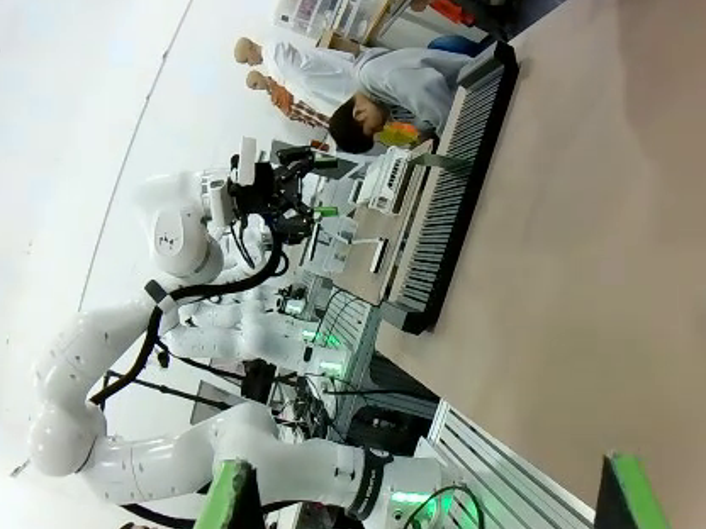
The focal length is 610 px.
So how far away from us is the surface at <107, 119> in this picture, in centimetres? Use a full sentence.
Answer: In camera coordinates, the surface at <107, 119> has a depth of 467.9 cm.
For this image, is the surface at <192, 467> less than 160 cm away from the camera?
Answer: Yes
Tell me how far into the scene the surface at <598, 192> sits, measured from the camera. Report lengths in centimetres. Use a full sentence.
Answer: From the lens, the surface at <598, 192> is about 56.2 cm away.
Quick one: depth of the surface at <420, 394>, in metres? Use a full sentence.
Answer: Seen from the camera, the surface at <420, 394> lies at a depth of 2.176 m.
